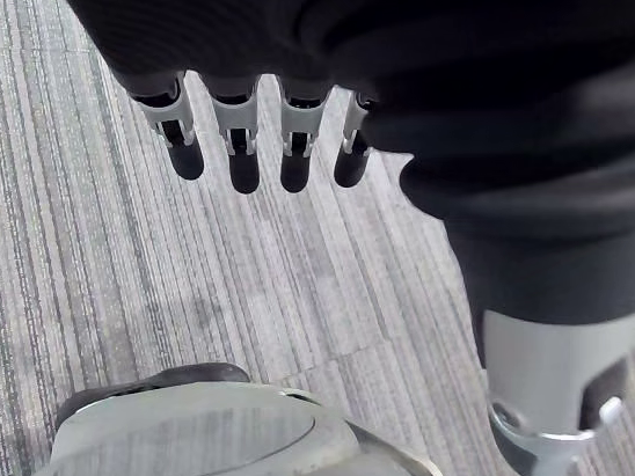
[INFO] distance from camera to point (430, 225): 57.5 centimetres
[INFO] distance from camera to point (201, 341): 37.9 centimetres
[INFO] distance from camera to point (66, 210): 35.8 centimetres
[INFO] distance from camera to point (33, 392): 31.0 centimetres
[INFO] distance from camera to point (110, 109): 40.5 centimetres
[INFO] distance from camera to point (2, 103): 35.9 centimetres
